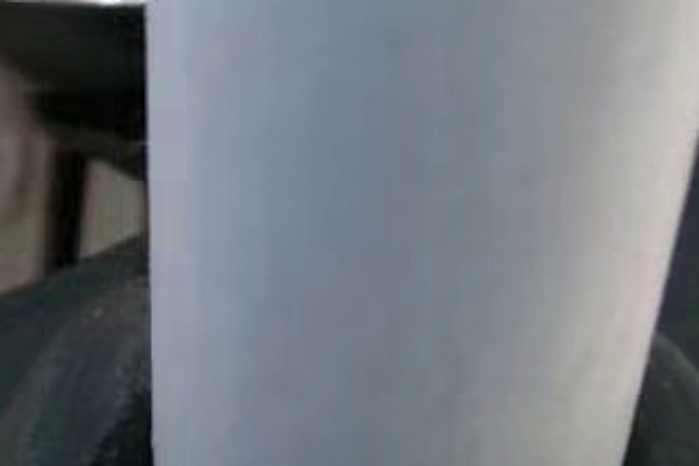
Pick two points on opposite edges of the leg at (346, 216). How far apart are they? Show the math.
Physical size ≈ 3.4 cm
Edge pixels: (152, 216), (680, 216)
Size in pixels = 680 - 152 = 528 px
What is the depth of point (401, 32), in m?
0.050
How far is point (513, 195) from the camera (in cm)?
5.2
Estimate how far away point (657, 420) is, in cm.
6.6
